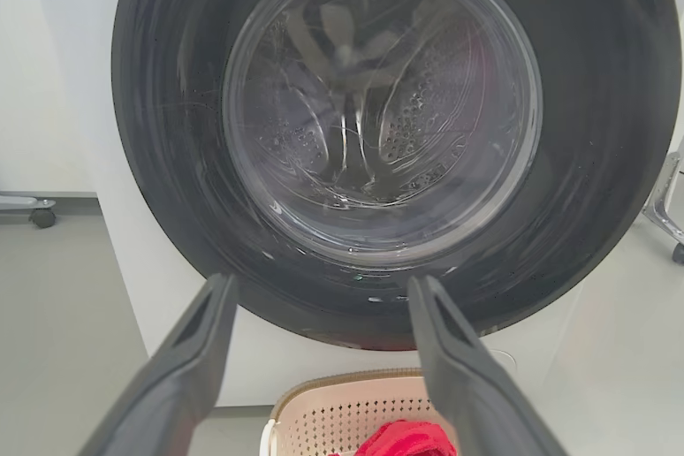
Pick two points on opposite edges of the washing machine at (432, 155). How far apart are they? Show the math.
Real size ≈ 52.0 cm
Opposite edges: (87, 155), (665, 155)
Size in pixels = 665 - 87 = 578 px
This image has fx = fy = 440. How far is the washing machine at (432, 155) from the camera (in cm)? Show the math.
Distance = focal length * real size / size in pixels = 440 * 52.0 / 578 = 39.6 cm
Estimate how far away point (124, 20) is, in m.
0.351
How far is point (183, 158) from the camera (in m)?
0.424
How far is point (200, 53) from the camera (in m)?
0.391
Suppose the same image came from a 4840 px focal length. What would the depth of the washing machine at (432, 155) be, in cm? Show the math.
Distance = focal length * real size / size in pixels = 4840 * 52.0 / 578 = 435.4 cm
